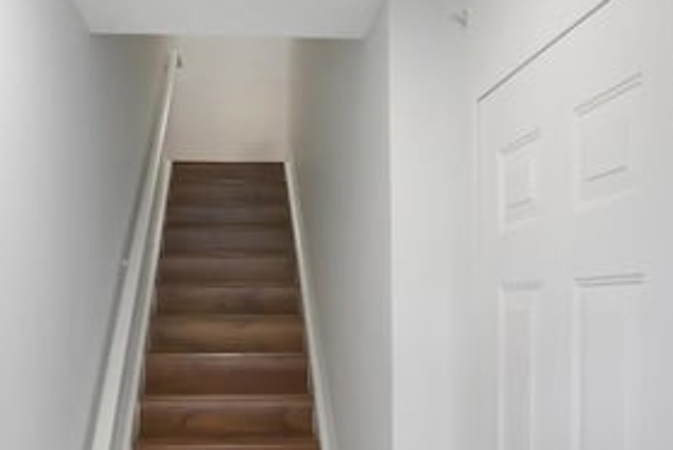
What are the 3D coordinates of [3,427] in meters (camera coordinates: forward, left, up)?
(1.34, 0.62, -0.37)

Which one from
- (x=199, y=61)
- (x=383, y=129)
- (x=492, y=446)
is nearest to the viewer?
(x=492, y=446)

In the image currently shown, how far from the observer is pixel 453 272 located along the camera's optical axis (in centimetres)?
187

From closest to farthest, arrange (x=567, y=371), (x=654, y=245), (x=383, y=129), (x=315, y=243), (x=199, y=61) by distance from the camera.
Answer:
(x=654, y=245) < (x=567, y=371) < (x=383, y=129) < (x=315, y=243) < (x=199, y=61)

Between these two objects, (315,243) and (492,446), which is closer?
(492,446)

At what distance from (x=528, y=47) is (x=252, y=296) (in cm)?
261

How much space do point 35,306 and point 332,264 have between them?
1556 mm

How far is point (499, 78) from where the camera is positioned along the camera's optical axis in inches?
64.7

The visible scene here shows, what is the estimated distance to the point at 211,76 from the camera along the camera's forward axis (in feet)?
17.0

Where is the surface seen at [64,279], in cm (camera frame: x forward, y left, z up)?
(194, 71, -14)

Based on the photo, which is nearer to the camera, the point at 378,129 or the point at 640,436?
the point at 640,436

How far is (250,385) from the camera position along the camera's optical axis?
11.4 ft

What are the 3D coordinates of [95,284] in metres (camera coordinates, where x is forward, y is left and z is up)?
(2.44, 0.79, -0.20)

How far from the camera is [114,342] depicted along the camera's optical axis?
2.63 metres

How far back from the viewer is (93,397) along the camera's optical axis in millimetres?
2324

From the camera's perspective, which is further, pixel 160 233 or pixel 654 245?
pixel 160 233

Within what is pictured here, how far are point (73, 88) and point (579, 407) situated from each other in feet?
5.07

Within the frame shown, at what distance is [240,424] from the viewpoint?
3.26 m

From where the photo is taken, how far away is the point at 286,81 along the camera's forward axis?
5.12 metres

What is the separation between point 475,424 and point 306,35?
127 centimetres

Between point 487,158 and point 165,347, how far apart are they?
7.73 feet

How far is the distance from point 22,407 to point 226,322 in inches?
86.4

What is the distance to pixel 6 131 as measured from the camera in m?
1.40
